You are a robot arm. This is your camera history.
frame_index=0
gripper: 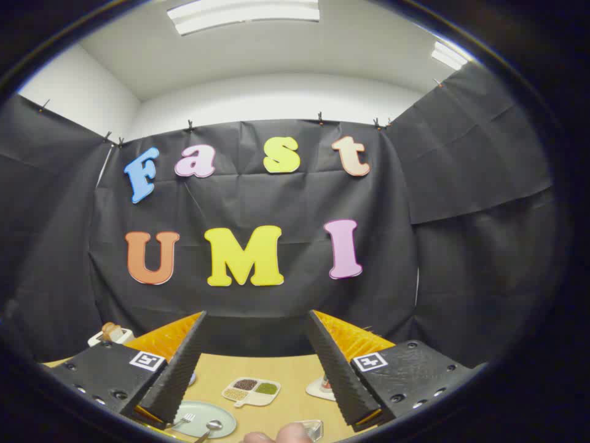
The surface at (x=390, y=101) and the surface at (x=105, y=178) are 88.0 inches apart.
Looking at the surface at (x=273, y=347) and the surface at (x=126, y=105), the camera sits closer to the surface at (x=273, y=347).
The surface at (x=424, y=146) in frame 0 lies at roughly 30.5 inches from the camera.
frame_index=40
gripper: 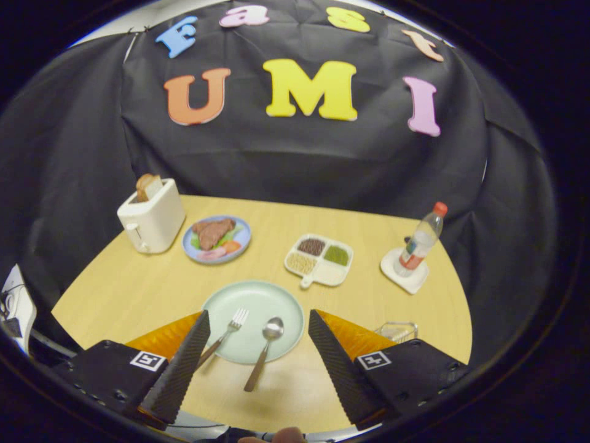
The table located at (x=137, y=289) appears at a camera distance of 13.0 inches.
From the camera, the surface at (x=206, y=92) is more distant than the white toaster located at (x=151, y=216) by 7.3 inches.
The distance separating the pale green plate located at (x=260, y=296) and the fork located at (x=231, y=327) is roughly 3.8 inches.
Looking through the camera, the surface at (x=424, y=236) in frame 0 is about 33.4 inches away.
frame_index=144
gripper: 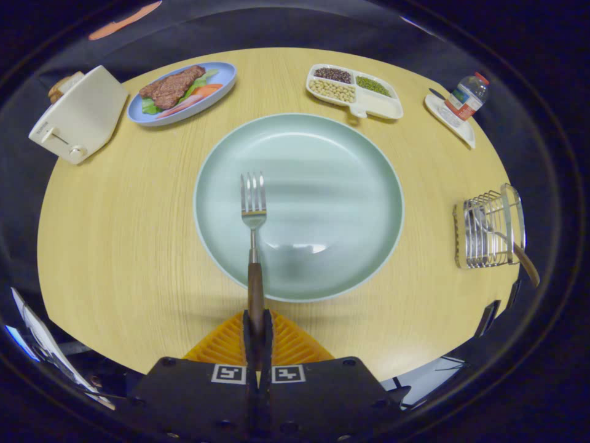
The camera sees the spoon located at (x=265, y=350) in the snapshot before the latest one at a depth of 10.5 inches.
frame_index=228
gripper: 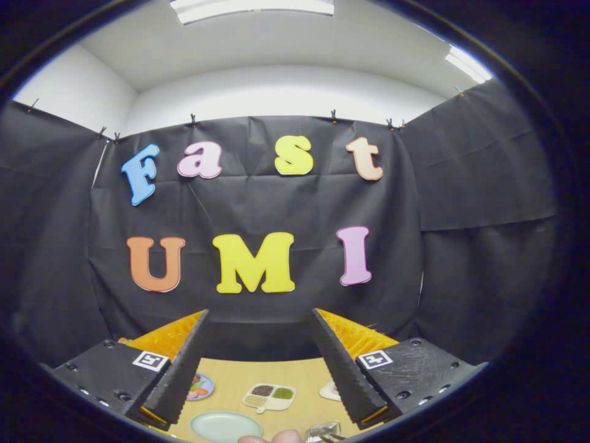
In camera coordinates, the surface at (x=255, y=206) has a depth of 31.9 inches.
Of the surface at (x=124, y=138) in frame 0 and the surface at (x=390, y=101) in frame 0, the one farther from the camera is the surface at (x=390, y=101) in frame 0.
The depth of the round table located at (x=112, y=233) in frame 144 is 6.6 inches.
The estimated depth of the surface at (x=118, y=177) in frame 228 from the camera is 27.6 inches.
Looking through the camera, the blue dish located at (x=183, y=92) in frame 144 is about 8.2 inches away.
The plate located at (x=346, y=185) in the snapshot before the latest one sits 7.9 inches from the camera.
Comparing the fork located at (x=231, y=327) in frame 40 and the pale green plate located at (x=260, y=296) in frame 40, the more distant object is the pale green plate.
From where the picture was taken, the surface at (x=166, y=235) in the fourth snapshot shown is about 28.7 inches away.
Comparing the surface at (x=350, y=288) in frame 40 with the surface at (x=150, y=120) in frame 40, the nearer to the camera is the surface at (x=350, y=288) in frame 40.
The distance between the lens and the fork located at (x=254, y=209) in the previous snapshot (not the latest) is 7.2 inches.
